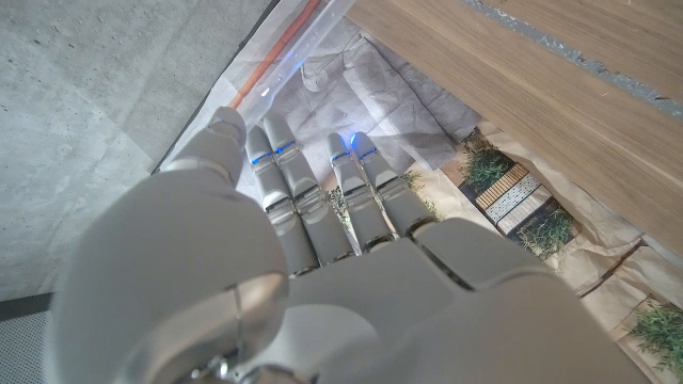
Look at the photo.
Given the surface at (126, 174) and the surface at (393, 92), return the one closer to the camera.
the surface at (393, 92)

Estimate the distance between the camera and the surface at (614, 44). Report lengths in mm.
approximately 247 mm

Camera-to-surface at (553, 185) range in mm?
approximately 493 mm

